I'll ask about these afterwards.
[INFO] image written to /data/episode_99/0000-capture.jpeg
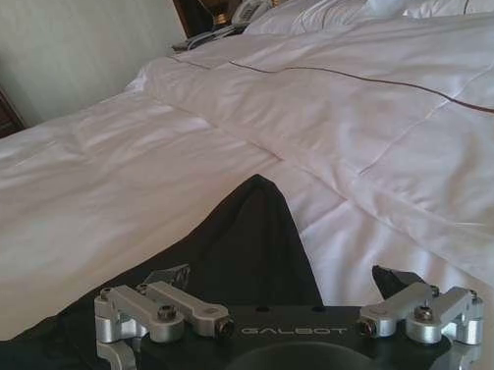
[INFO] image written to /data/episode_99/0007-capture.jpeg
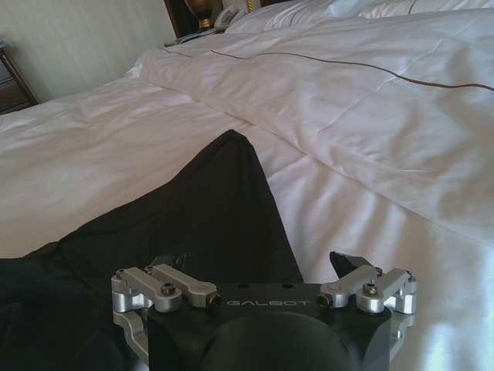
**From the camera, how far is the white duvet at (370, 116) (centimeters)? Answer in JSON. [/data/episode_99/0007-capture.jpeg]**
{"answer_cm": 41}

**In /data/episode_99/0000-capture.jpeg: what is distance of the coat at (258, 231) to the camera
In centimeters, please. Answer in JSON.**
{"answer_cm": 39}

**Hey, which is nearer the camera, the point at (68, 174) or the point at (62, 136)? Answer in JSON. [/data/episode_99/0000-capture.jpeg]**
{"answer": "point at (68, 174)"}

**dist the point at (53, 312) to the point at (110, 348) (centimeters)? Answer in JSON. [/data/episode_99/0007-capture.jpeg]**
{"answer_cm": 9}

